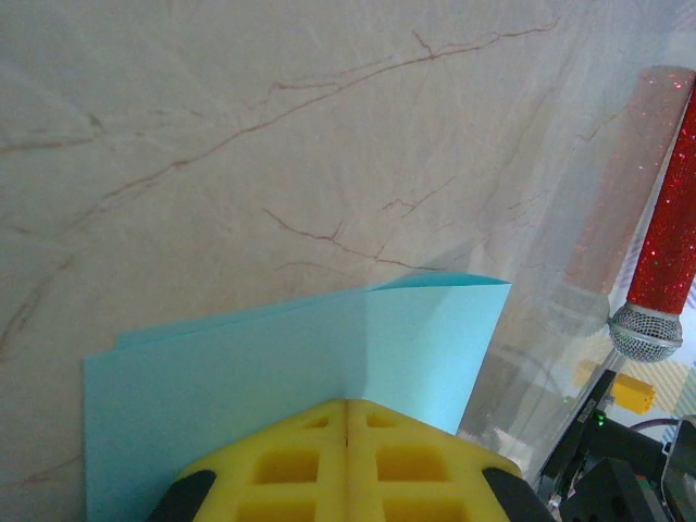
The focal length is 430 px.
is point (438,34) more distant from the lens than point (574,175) No
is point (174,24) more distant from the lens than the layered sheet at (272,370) No
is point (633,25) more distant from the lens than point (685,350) No
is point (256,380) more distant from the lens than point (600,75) No
